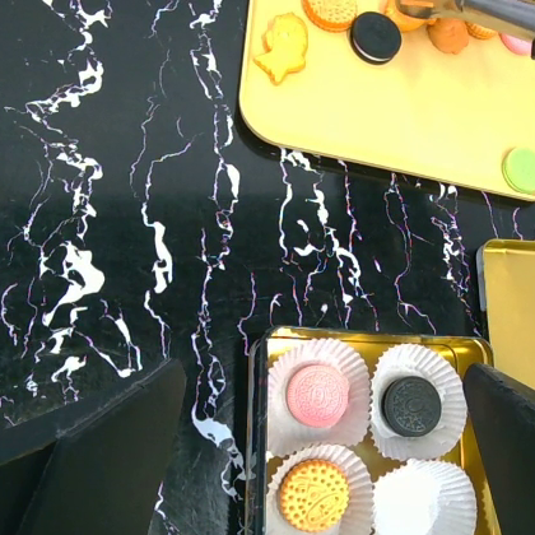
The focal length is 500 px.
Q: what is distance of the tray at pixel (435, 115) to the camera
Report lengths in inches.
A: 17.8
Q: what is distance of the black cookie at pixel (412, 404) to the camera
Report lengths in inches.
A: 14.8
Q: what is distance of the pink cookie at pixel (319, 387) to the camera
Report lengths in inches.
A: 14.1
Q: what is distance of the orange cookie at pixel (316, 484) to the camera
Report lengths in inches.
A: 13.3
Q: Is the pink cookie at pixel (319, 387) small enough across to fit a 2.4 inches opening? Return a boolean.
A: True
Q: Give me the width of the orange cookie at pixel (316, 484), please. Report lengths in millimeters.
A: 48
